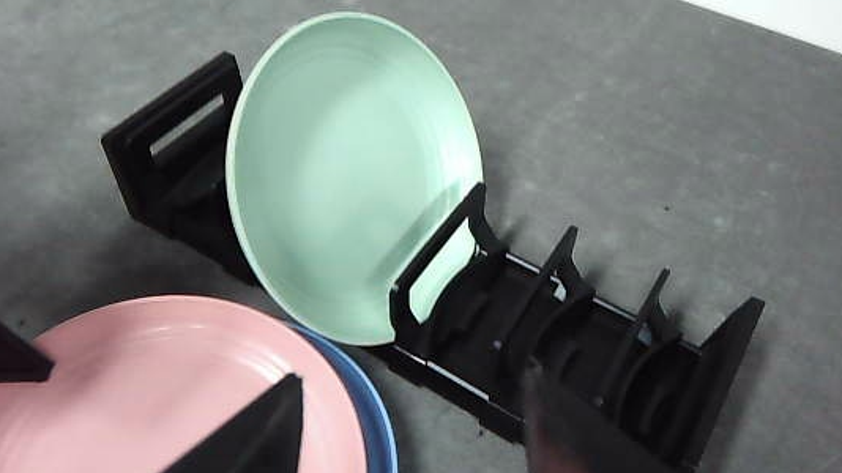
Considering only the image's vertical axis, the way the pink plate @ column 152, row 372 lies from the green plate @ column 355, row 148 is down.
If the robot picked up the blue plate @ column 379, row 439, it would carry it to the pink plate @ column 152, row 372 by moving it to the left in the frame.
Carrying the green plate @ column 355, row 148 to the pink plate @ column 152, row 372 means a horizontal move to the left in the frame.
